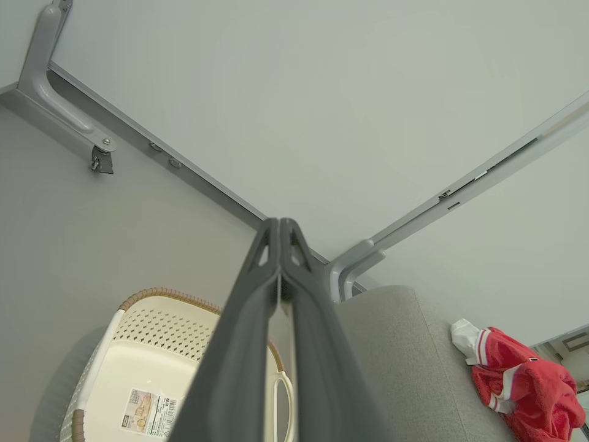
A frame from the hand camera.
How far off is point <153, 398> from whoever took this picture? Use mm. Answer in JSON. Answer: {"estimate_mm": 469}
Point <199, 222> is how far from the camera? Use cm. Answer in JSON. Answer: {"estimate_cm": 78.2}
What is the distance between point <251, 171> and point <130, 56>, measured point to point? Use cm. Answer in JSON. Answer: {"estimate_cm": 37.8}
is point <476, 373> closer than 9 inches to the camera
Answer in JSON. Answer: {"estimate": false}
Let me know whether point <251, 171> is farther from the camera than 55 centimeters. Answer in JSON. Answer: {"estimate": true}
